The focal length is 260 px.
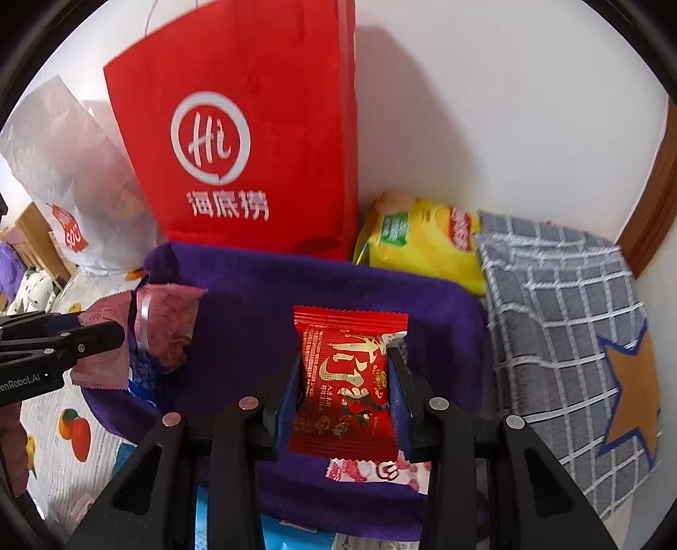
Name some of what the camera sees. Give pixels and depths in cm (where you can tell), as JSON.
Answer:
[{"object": "yellow chip bag", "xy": [423, 241], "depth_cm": 24.3}, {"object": "tray", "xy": [262, 279], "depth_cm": 25.5}, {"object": "grey checked cloth", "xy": [567, 321]}, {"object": "red snack packet", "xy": [347, 376], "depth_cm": 10.2}]

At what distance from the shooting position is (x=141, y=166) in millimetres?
185

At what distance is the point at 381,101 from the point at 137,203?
0.31 m

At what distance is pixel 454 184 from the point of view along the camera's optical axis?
0.28m

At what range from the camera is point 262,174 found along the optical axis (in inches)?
7.20

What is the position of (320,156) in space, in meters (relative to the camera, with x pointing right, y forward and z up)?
(-0.016, 0.164, 0.091)

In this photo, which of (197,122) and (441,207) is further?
(441,207)

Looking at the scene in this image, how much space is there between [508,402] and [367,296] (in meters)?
0.15

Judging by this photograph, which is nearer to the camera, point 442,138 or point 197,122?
point 197,122

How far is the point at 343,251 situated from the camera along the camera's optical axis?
23.9 centimetres

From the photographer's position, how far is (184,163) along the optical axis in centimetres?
18.2

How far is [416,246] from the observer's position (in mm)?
240

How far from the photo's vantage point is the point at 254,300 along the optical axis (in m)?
0.25

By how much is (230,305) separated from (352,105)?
0.704 ft

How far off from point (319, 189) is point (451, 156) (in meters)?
0.17

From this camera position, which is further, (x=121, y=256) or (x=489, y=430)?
(x=121, y=256)

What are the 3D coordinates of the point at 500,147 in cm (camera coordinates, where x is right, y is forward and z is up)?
(17.7, 22.4, 15.8)

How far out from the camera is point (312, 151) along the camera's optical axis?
162 mm
